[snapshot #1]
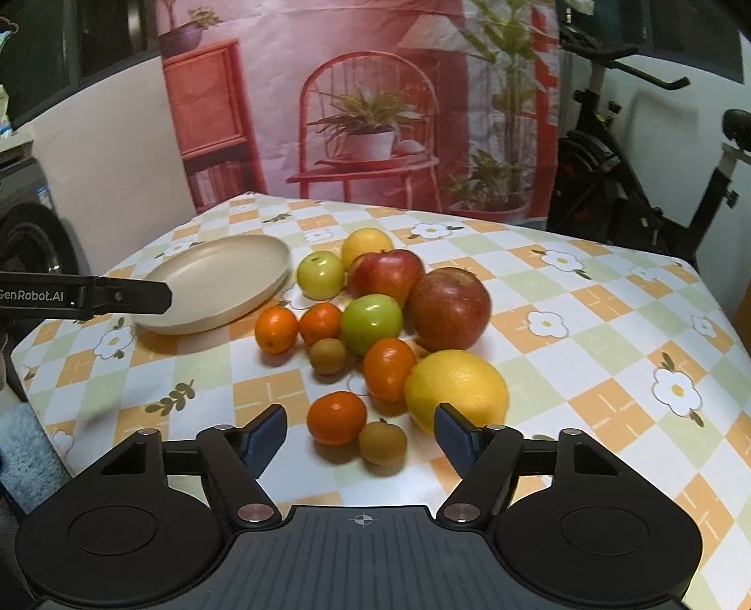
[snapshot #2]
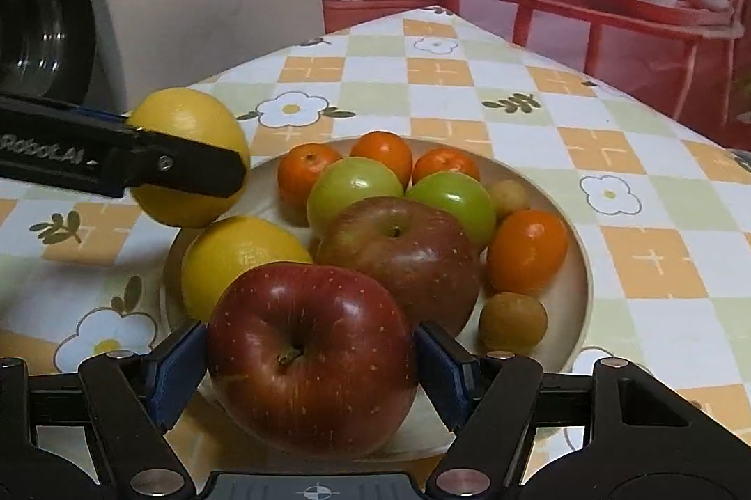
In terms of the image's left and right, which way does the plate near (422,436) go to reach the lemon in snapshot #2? Left.
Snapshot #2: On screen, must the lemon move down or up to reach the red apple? Down.
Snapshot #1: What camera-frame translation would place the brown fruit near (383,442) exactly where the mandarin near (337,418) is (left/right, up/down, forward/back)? Left by 0.026 m, up by 0.012 m, forward by 0.009 m.
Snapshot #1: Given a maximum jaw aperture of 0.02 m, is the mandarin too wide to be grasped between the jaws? Yes.
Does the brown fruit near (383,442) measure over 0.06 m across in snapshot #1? No.
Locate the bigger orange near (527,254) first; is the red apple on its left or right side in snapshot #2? Left.
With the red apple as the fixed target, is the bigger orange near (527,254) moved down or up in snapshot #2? Down.
